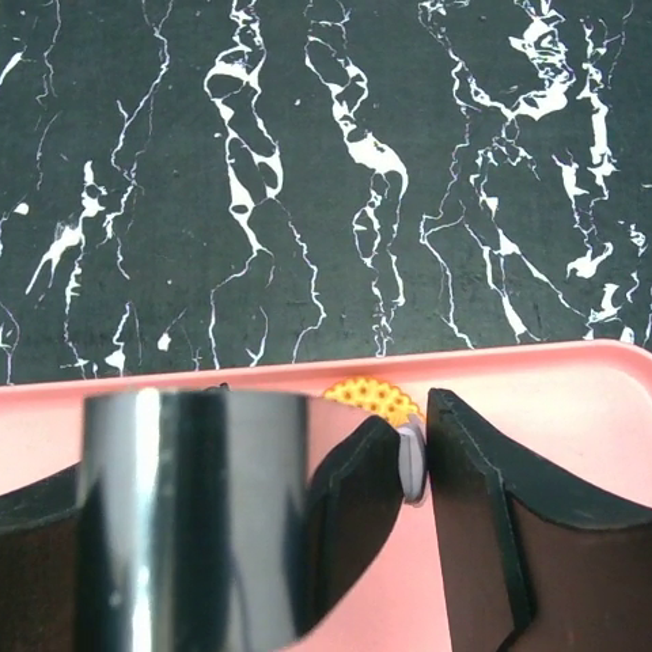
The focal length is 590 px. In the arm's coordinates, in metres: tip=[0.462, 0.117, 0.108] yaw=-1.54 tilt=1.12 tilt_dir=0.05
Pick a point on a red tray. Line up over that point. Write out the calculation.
Red tray: at (588, 400)
Going straight down, the gripper lands at: (343, 429)
Gap right in the image ≈ 0.098 m
Gap up in the image ≈ 0.010 m
Image right, in the arm's axes = (cos(yaw), sin(yaw)) = (cos(-1.54), sin(-1.54)) = (0.031, -1.000)
Image up, in the arm's axes = (-sin(yaw), cos(yaw)) = (1.000, 0.031)
Move = gap right × image right + gap up × image up = 0.098 × (0.031, -1.000) + 0.010 × (1.000, 0.031) = (0.013, -0.098) m
Goal = tip + move = (0.462, 0.117) + (0.013, -0.098) = (0.475, 0.019) m
Length of the move = √(0.013² + (-0.098)²) = 0.099 m
Lined up before the move (within 0.02 m)? 0.099 ≥ 0.02, so no
